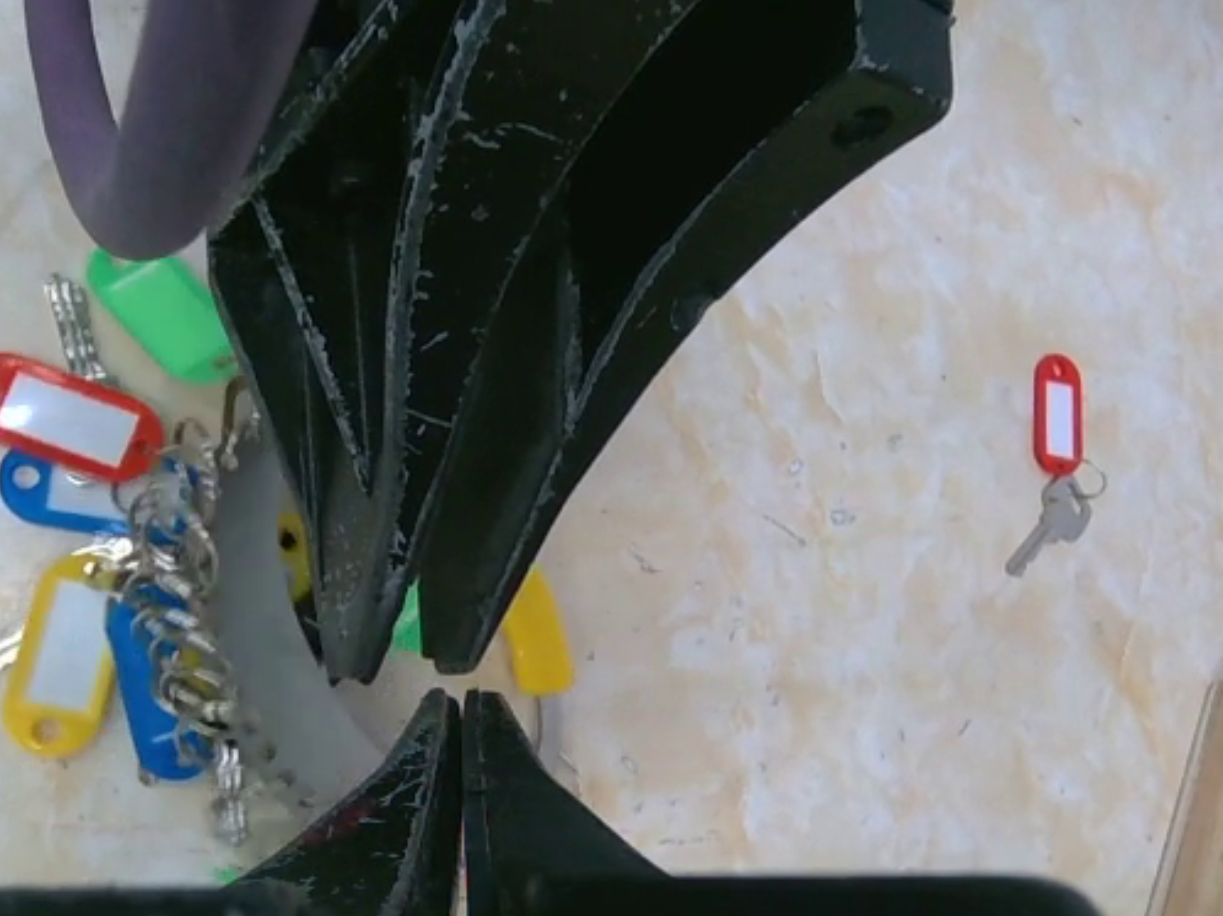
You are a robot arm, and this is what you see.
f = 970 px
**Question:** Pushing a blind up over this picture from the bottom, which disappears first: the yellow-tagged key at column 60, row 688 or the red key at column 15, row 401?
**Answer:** The yellow-tagged key.

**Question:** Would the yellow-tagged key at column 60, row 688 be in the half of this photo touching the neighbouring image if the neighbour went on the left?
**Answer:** Yes.

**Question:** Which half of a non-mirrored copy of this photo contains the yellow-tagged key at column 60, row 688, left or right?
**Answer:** Left.

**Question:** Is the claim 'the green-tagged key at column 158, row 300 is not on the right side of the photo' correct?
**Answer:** Yes.

